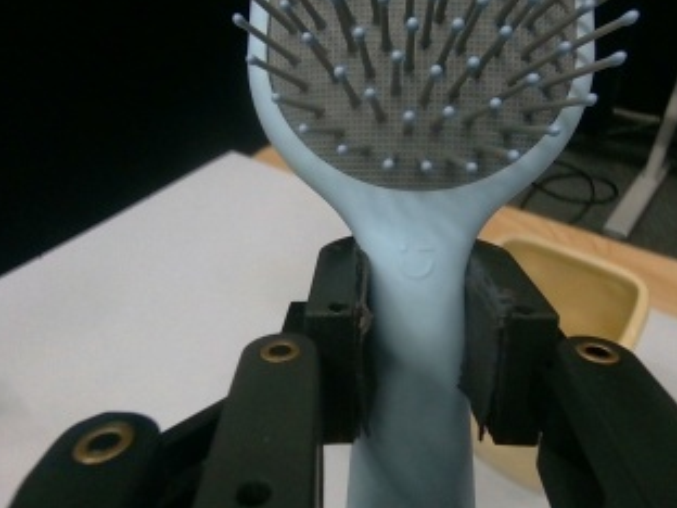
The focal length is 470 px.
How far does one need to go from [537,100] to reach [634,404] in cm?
5.4

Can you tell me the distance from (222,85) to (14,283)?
1.008 m

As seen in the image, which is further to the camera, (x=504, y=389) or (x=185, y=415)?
(x=185, y=415)

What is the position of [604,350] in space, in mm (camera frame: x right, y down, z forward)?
(40, 14, 68)

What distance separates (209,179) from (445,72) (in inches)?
20.26

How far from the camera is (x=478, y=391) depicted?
80 millimetres

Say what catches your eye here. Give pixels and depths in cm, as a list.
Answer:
- cup (578, 287): 25.3 cm
- hairbrush (415, 263): 8.4 cm

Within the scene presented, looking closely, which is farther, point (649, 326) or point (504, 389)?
point (649, 326)

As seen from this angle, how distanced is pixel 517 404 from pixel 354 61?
0.065m

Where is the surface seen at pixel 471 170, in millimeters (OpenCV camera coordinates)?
(24, -15, 82)

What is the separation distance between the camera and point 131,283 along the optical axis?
0.432 m

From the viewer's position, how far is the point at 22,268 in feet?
1.520

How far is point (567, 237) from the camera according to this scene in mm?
452

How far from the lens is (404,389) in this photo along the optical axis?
0.286ft

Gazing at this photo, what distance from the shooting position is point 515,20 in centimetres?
8.2

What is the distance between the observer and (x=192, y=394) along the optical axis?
1.097ft

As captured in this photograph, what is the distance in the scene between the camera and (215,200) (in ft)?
1.726
